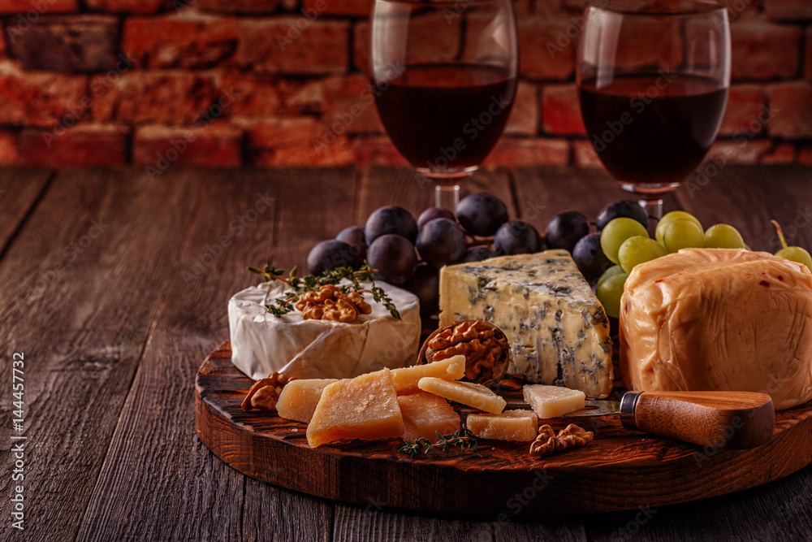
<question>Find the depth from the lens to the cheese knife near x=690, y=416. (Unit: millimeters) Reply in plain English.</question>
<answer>The camera is separated from the cheese knife near x=690, y=416 by 671 mm.</answer>
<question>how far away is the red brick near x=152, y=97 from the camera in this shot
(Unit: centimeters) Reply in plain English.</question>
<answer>From the viewpoint of this photo, the red brick near x=152, y=97 is 126.8 cm away.</answer>
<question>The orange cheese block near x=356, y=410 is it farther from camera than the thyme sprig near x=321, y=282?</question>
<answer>no</answer>
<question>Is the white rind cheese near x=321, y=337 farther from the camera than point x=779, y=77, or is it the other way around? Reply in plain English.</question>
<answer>Seen from the camera, of the white rind cheese near x=321, y=337 and point x=779, y=77 the further one is point x=779, y=77.</answer>
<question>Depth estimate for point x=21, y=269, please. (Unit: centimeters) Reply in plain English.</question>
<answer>Measured from the camera, point x=21, y=269 is 100.3 cm away.</answer>
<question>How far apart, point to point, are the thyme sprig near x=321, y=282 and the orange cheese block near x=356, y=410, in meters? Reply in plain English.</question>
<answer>The thyme sprig near x=321, y=282 and the orange cheese block near x=356, y=410 sit about 0.138 m from each other.</answer>
